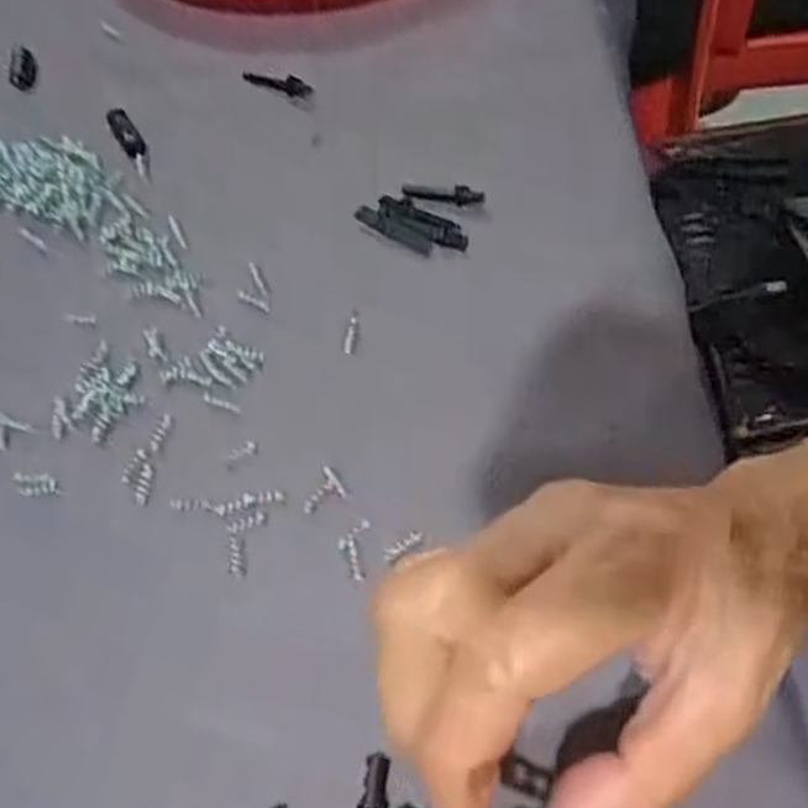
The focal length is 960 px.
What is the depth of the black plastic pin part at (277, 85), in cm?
43.5
